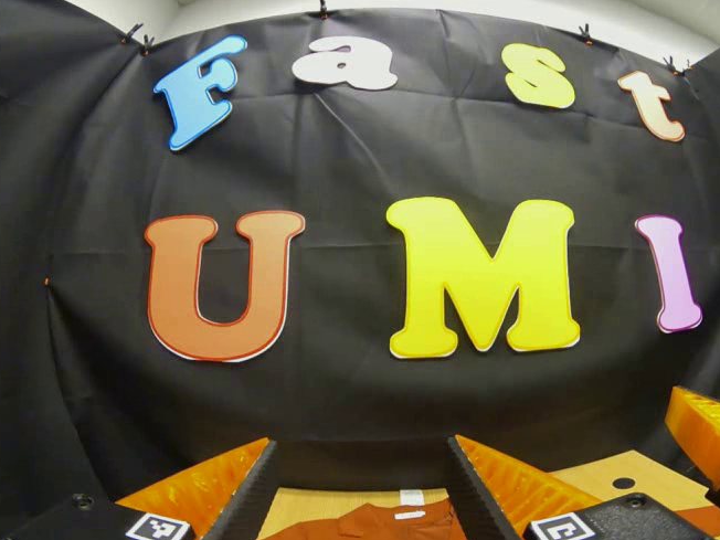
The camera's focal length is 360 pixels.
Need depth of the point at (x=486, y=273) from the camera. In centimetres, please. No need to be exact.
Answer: The point at (x=486, y=273) sits about 57 centimetres away.
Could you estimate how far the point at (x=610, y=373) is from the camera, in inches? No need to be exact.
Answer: The camera is 21 inches from the point at (x=610, y=373).
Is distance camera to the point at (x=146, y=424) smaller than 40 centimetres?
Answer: no
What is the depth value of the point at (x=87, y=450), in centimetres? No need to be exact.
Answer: The camera is 53 centimetres from the point at (x=87, y=450).
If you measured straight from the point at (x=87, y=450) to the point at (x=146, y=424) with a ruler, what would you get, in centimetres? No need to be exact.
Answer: About 20 centimetres, straight-line.
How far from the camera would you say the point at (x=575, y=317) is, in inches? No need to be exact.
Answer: It's roughly 22 inches from the lens.
